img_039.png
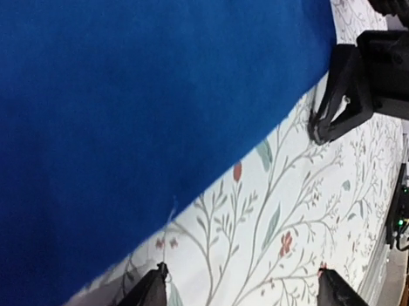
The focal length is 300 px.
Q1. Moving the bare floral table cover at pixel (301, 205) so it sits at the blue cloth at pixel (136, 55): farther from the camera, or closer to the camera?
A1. Closer

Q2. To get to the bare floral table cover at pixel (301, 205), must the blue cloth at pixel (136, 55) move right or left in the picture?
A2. Right

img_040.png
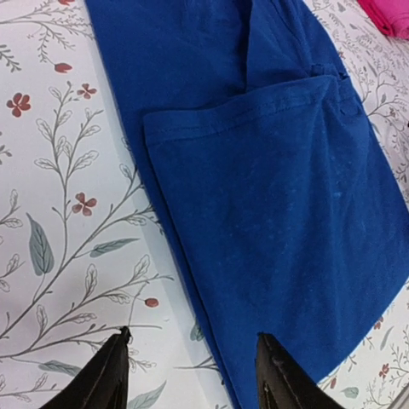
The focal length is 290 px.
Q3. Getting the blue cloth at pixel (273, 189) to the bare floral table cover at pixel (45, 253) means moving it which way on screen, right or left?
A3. Left

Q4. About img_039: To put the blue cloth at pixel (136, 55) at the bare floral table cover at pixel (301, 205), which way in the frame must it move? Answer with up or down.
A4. Down

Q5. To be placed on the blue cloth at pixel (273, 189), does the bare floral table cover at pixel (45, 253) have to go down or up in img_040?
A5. Up

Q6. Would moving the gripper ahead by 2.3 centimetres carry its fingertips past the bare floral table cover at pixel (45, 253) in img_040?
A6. No

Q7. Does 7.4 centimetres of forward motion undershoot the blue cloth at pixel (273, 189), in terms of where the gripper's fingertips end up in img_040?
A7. Yes

